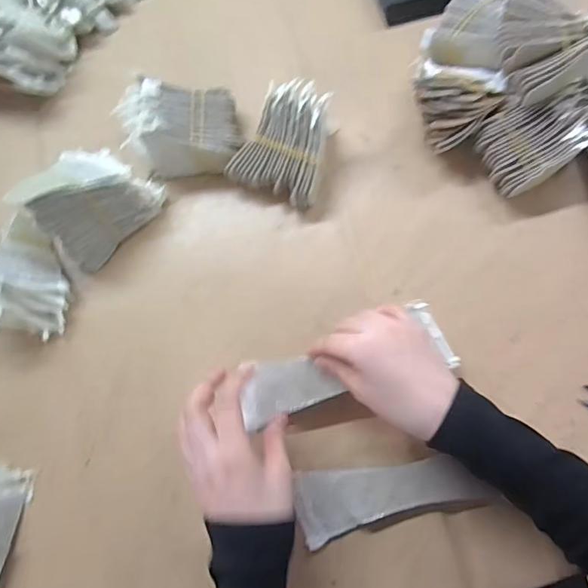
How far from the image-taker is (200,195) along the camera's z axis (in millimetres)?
526

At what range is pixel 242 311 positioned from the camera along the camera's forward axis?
0.474m

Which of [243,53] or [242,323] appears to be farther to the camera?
[243,53]

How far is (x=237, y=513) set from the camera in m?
0.335

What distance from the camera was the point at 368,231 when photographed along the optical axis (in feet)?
1.591

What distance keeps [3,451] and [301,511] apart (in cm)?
27.9

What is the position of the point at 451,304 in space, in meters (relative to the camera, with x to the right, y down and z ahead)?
(0.154, 0.010, 0.441)

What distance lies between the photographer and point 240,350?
0.461 m

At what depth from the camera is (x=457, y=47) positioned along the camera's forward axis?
49.6 centimetres

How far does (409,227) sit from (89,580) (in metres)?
0.421

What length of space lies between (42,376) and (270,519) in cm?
27.5

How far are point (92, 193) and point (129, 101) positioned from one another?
101 mm

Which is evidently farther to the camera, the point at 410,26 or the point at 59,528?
the point at 410,26

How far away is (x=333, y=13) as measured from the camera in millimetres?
572

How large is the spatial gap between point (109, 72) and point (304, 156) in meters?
0.262

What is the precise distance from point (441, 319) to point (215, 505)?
25.0cm

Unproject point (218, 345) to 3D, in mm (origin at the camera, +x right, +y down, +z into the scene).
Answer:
(-68, 50, 467)

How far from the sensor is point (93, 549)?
1.386ft

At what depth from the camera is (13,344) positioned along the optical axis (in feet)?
1.624

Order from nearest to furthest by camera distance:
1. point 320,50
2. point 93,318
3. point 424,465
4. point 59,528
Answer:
1. point 424,465
2. point 59,528
3. point 93,318
4. point 320,50

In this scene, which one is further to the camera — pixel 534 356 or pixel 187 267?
pixel 187 267

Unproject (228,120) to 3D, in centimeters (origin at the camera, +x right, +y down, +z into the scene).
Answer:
(-6.2, -17.5, 51.2)

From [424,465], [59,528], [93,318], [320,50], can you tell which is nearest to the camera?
[424,465]
